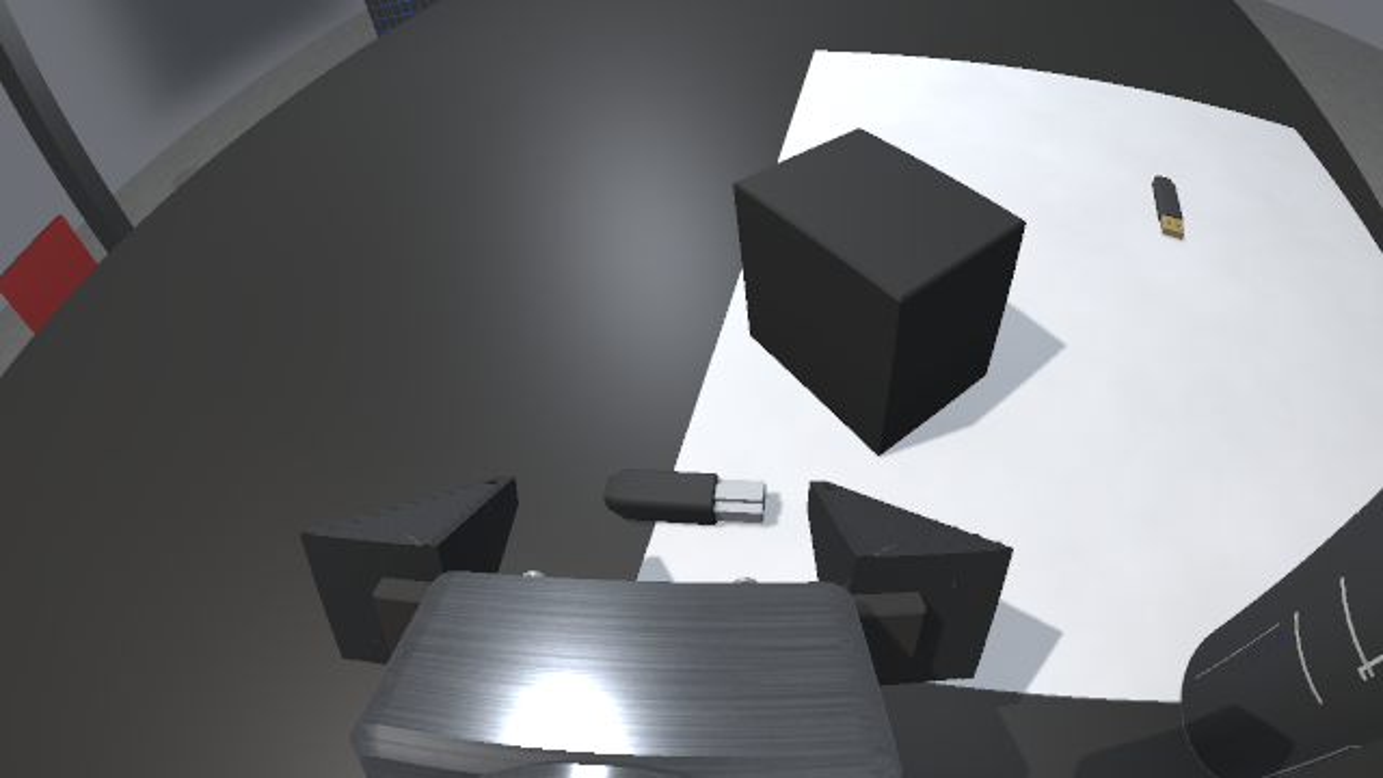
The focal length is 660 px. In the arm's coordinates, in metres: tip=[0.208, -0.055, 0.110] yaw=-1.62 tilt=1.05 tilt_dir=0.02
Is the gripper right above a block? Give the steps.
Block: pixel (874, 279)
Where the gripper would land if lowered vertically: (690, 580)
Error right in the picture ≈ 0.058 m
Error up in the picture ≈ 0.049 m
Picture right, in the arm's axes = (cos(yaw), sin(yaw)) = (cos(-1.62), sin(-1.62)) = (-0.049, -0.999)
Picture up, in the arm's axes = (-sin(yaw), cos(yaw)) = (0.999, -0.049)
Move = error right × picture right + error up × picture up = 0.058 × (-0.049, -0.999) + 0.049 × (0.999, -0.049) = (0.046, -0.060) m
New position = tip + move = (0.208, -0.055) + (0.046, -0.060) = (0.254, -0.115) m
Distance to move = √(0.046² + (-0.060)²) = 0.076 m
Lined up (within 0.02 m)? 0.076 ≥ 0.02, so no
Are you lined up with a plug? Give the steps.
Plug: pixel (683, 498)
Where the gripper would land if lowered vertically: (690, 580)
Error right in the picture ≈ -0.001 m
Error up in the picture ≈ 0.022 m
Picture right, in the arm's axes = (cos(yaw), sin(yaw)) = (cos(-1.62), sin(-1.62)) = (-0.049, -0.999)
Picture up, in the arm's axes = (-sin(yaw), cos(yaw)) = (0.999, -0.049)
Move = error right × picture right + error up × picture up = -0.001 × (-0.049, -0.999) + 0.022 × (0.999, -0.049) = (0.022, 0.000) m
New position = tip + move = (0.208, -0.055) + (0.022, 0.000) = (0.230, -0.055) m
Distance to move = √(0.022² + 0.000²) = 0.022 m
Lined up (within 0.02 m)? 0.022 ≥ 0.02, so no
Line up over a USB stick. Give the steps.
USB stick: pixel (1167, 208)
Where the gripper would land if lowered vertically: (690, 580)
Error right in the picture ≈ 0.246 m
Error up in the picture ≈ 0.167 m
Picture right, in the arm's axes = (cos(yaw), sin(yaw)) = (cos(-1.62), sin(-1.62)) = (-0.049, -0.999)
Picture up, in the arm's axes = (-sin(yaw), cos(yaw)) = (0.999, -0.049)
Move = error right × picture right + error up × picture up = 0.246 × (-0.049, -0.999) + 0.167 × (0.999, -0.049) = (0.155, -0.254) m
New position = tip + move = (0.208, -0.055) + (0.155, -0.254) = (0.363, -0.309) m
Distance to move = √(0.155² + (-0.254)²) = 0.298 m
Lined up already (within 0.02 m)? 0.298 ≥ 0.02, so no
